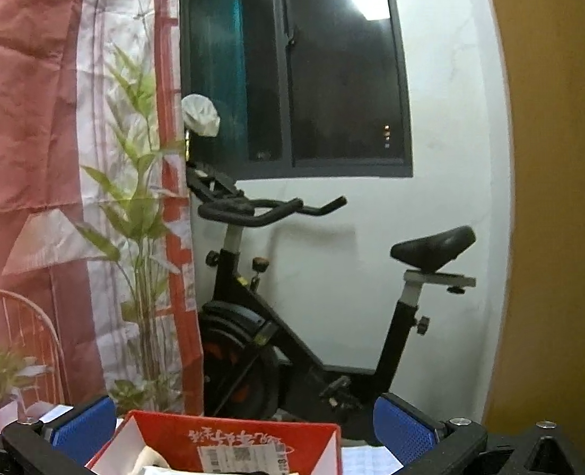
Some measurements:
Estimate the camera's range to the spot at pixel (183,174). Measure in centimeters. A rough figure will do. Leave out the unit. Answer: 116
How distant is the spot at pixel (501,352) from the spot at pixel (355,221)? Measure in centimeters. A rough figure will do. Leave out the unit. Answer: 80
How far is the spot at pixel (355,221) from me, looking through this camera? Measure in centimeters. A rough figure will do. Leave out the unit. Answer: 141
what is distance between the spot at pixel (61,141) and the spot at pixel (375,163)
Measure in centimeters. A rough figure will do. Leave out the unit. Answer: 108
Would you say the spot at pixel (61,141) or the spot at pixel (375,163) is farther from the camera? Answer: spot at pixel (375,163)
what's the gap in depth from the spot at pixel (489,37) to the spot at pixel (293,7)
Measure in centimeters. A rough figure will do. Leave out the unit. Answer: 59
